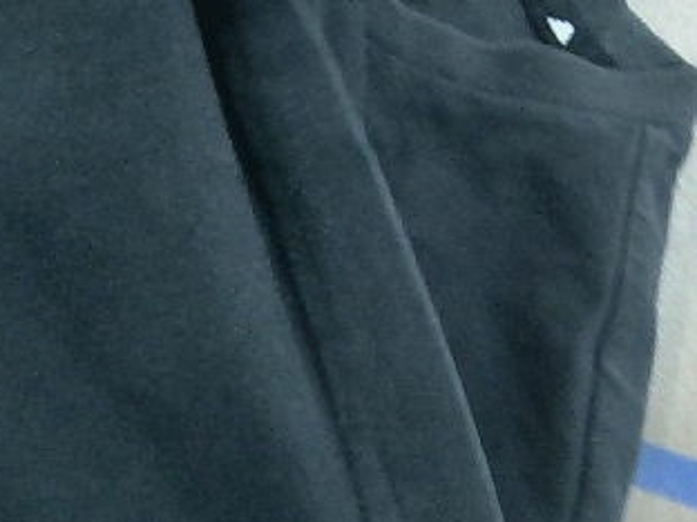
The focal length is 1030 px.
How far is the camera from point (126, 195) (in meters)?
0.198

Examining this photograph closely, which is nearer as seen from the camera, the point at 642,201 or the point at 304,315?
the point at 304,315

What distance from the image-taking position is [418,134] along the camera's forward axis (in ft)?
0.718

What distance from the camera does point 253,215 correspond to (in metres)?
0.200

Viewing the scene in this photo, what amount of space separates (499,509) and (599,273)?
0.057 meters

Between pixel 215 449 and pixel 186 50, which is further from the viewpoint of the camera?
pixel 186 50

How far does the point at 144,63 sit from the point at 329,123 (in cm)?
3.8

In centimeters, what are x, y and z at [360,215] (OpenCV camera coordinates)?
(0.2, -0.9, 19.9)

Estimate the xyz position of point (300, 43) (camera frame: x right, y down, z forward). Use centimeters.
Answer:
(-1.0, -4.4, 21.1)

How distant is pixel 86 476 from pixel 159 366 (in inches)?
0.87

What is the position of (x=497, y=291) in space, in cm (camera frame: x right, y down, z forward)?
(3.0, 0.6, 20.8)

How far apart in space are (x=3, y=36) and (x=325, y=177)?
6.8 centimetres

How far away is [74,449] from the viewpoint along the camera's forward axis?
0.607ft

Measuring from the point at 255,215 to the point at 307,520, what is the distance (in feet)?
0.198

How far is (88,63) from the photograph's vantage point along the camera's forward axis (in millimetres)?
208

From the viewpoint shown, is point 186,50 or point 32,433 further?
point 186,50

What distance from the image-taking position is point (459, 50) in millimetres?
226

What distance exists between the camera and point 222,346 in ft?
0.619

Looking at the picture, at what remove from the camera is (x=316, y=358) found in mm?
193

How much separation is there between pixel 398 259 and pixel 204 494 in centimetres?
5.5

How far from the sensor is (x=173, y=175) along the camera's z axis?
20.0 cm
